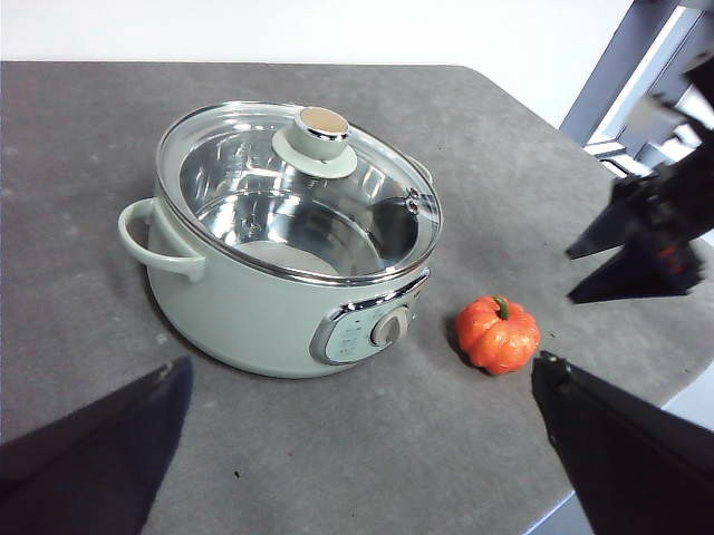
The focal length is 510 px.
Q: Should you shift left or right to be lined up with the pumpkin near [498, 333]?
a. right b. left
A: a
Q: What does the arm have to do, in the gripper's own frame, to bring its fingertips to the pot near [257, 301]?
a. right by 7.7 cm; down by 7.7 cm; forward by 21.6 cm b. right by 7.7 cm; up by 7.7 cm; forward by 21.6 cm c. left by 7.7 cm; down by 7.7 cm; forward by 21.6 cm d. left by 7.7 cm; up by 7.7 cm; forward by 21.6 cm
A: c
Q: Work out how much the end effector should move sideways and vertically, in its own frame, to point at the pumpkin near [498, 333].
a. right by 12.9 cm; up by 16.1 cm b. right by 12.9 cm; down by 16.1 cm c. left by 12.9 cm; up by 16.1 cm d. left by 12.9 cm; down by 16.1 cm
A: b
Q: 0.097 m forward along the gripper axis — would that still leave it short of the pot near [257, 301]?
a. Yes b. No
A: a
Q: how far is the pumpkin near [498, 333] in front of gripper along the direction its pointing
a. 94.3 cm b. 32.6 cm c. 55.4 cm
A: b
